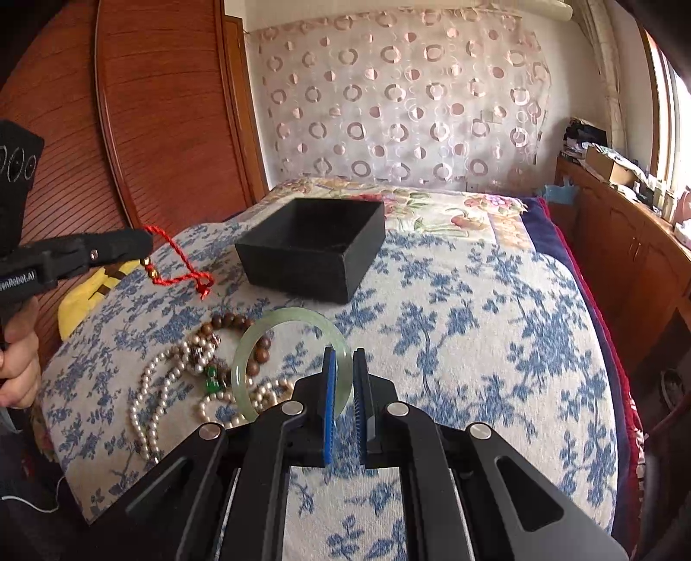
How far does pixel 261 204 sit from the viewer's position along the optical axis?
48.96 inches

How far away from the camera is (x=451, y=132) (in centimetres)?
158.7

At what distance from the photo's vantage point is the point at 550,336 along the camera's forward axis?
18.8 cm

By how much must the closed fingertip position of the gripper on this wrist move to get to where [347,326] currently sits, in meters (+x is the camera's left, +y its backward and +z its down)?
(-0.002, -0.106, -0.006)

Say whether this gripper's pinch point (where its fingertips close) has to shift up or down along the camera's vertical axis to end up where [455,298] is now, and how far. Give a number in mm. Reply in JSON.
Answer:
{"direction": "up", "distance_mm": 29}

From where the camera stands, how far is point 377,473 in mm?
135

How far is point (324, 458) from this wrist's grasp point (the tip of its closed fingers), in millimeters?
65

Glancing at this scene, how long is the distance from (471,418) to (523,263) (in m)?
0.22

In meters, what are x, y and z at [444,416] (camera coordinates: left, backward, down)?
(-0.068, -0.158, 0.085)

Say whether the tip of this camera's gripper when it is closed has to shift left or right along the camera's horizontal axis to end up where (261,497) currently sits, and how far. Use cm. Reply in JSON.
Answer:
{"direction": "left", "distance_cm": 2.0}

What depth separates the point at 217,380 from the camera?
18.4 cm

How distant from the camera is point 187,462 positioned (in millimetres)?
52

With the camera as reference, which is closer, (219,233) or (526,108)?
(219,233)

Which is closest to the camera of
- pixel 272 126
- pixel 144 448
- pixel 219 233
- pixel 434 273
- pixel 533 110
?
pixel 144 448

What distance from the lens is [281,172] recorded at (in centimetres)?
221.8

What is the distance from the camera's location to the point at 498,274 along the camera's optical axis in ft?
0.86

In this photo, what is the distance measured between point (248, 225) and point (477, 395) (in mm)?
426

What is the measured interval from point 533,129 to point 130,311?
7.530 feet

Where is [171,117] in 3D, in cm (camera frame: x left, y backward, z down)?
(71.6, -75.1, -72.1)

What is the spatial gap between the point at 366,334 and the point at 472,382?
0.10 meters

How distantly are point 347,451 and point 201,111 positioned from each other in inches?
53.57

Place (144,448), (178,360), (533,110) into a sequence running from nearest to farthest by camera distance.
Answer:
(144,448) → (178,360) → (533,110)

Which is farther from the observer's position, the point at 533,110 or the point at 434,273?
the point at 533,110

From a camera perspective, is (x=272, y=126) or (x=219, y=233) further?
(x=272, y=126)

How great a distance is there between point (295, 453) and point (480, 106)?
2.13 meters

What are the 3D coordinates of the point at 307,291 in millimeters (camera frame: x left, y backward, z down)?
(37, -263, 0)

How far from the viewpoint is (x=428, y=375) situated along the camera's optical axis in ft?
0.61
